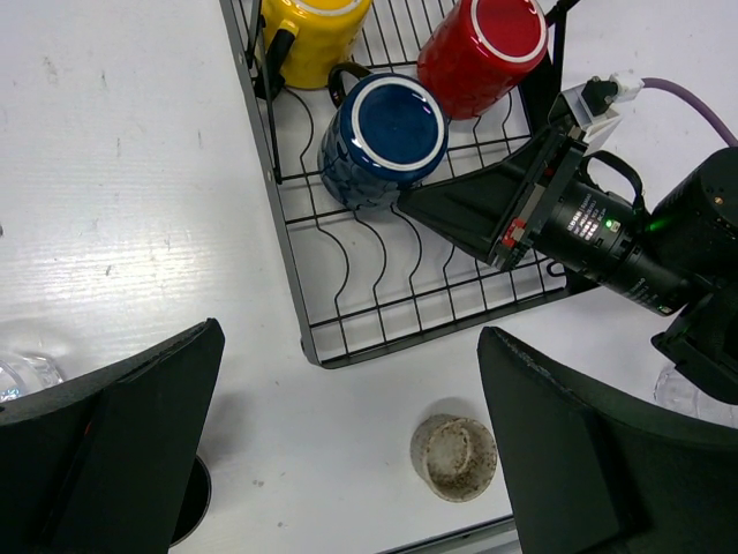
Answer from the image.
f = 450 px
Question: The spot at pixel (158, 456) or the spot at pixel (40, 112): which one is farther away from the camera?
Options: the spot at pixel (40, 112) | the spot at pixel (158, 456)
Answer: the spot at pixel (40, 112)

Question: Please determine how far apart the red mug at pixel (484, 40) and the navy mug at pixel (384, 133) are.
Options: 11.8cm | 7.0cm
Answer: 11.8cm

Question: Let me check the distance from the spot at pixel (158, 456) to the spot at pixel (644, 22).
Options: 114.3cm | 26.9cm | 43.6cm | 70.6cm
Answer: 70.6cm

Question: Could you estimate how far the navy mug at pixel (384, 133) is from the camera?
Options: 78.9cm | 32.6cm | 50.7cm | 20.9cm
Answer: 32.6cm

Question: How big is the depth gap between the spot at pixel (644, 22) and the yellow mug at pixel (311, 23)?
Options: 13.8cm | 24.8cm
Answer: 24.8cm

